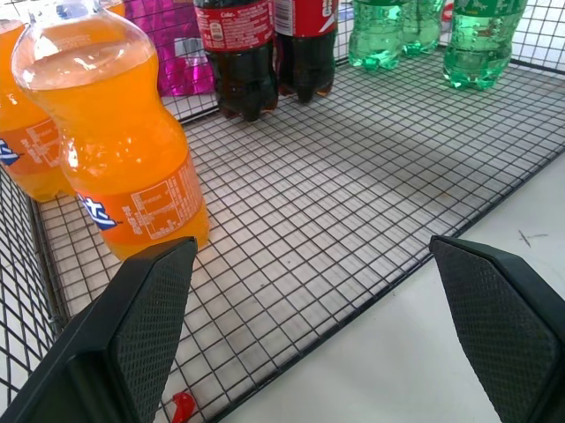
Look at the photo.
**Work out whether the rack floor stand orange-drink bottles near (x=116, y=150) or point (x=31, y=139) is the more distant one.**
Point (x=31, y=139)

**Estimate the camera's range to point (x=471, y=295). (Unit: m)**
Approx. 0.083m

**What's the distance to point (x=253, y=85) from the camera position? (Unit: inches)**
Approx. 12.2in

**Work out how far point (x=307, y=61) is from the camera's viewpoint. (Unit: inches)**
Approx. 12.6in

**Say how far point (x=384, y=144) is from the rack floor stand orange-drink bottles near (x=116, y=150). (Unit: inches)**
Approx. 8.8in

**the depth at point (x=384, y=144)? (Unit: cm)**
Approx. 30.6cm

